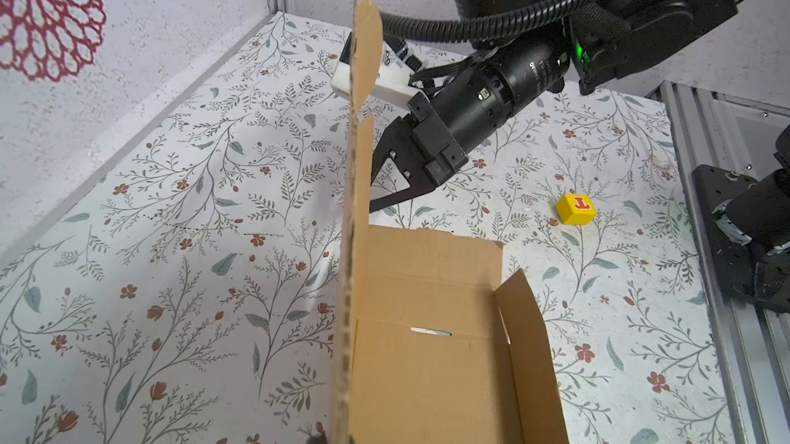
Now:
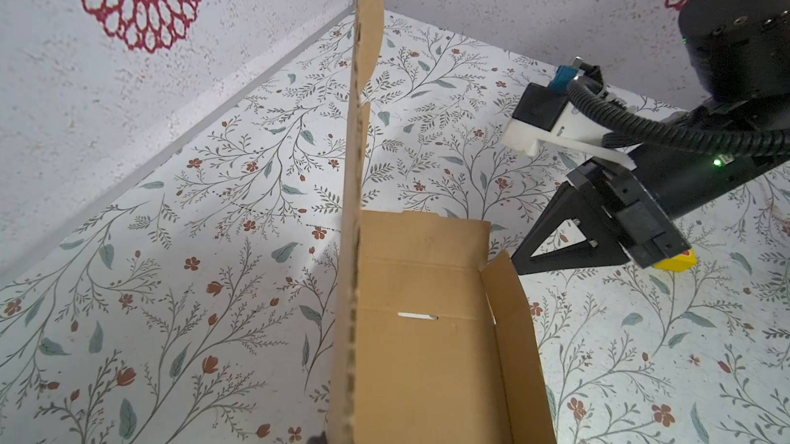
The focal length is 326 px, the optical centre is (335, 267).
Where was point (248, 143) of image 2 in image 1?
[176, 161]
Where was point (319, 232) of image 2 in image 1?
[257, 239]
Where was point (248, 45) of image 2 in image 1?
[164, 64]
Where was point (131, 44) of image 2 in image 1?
[31, 75]
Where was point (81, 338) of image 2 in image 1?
[11, 391]
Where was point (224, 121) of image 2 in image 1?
[148, 143]
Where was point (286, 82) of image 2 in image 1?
[209, 96]
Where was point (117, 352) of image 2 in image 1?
[55, 397]
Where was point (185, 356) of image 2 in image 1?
[131, 387]
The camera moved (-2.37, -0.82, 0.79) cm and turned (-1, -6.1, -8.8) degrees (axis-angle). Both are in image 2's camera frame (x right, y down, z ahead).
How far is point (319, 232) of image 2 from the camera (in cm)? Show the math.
Match in image 1: (257, 239)
Lens distortion: small
With the camera's turn undone = (257, 239) rotated by (1, 6.1, 8.8) degrees = (298, 225)
Shift in x = 298 - 319 = -21 px
Pixels from centre = 298 - 335 = -37 px
Depth = (focal length · move right - pixels from centre · move ahead) / shift = (326 · (-2.37) - (-37) · 0.79) / (-21) = (-772.62 - (-29.23)) / (-21) = -743.39 / (-21) = 35.4 cm
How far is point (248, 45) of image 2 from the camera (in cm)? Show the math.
Match in image 1: (164, 64)
Lens distortion: small, but non-square pixels can throw off triangulation
Depth ≈ 51.0 cm
